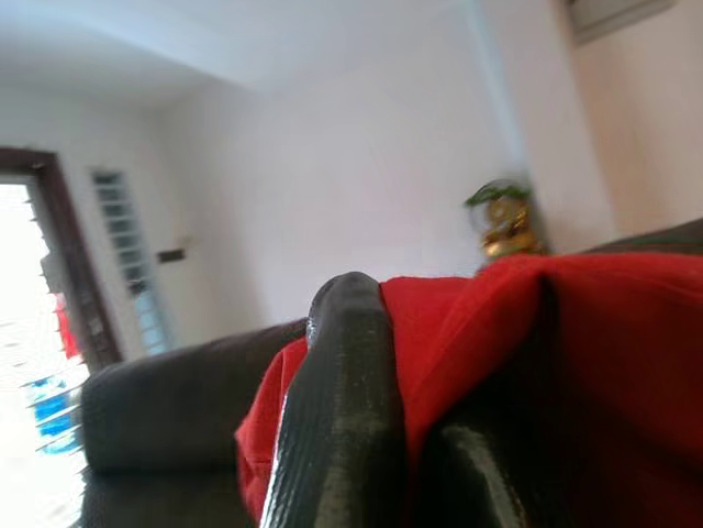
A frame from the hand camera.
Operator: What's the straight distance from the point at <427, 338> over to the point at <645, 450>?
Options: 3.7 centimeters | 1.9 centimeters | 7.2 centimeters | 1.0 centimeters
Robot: 3.7 centimeters
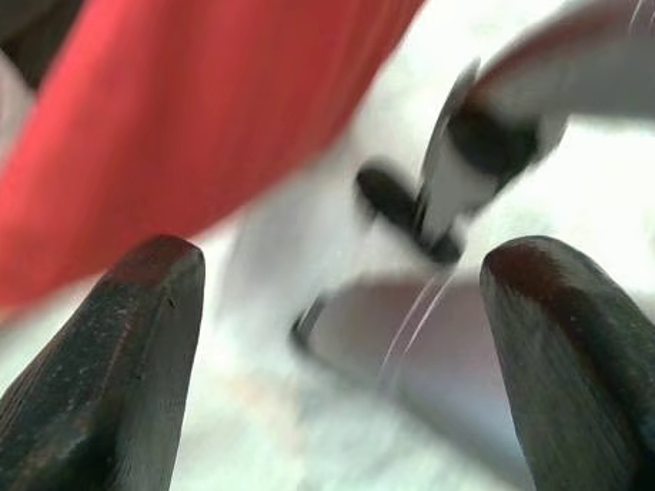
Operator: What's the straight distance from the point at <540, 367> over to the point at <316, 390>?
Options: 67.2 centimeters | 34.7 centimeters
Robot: 67.2 centimeters
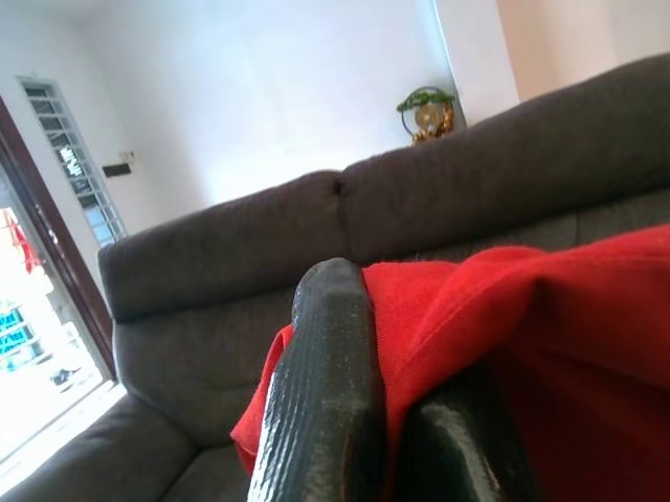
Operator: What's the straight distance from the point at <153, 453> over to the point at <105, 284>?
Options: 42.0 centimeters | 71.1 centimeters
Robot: 42.0 centimeters
